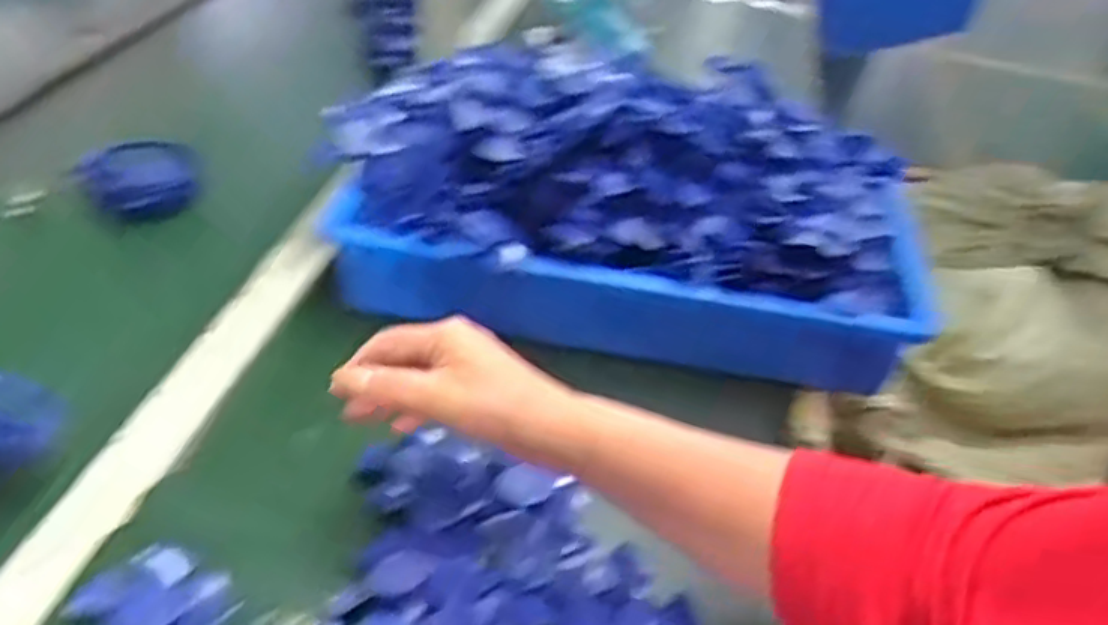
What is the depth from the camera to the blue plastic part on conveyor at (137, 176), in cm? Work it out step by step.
Edge pixels: (79, 185), (200, 171)
Physical size parallel to the image plane ≈ 10.6 cm
Size in pixels = √((200 - 79)² + (185 - 171)²) = 122 px
Focal length ≈ 910 px
Distance = focal length × physical size / size in pixels = 910 × 10.6 / 122 = 79.1 cm
